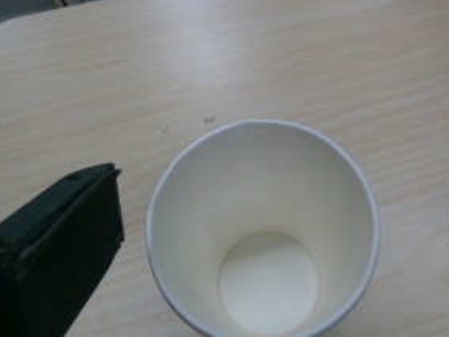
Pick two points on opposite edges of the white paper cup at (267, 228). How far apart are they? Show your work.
Real size: about 7.5 cm
Edge pixels: (147, 228), (378, 228)
Apparent size = 378 - 147 = 231 px
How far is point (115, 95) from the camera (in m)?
0.275
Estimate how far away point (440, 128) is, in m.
0.236
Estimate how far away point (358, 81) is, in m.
0.267
